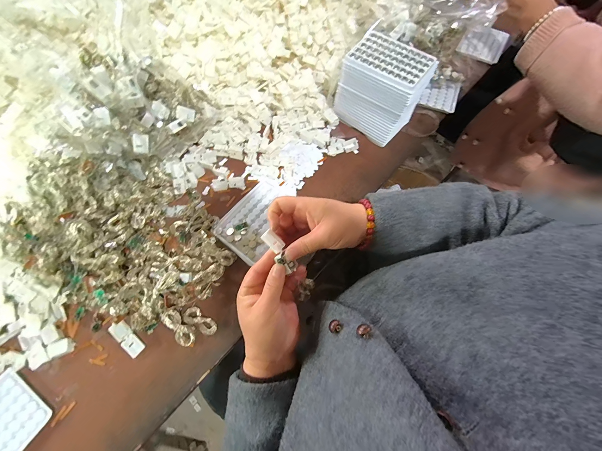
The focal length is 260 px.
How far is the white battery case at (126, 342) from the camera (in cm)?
36.1
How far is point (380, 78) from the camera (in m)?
0.429
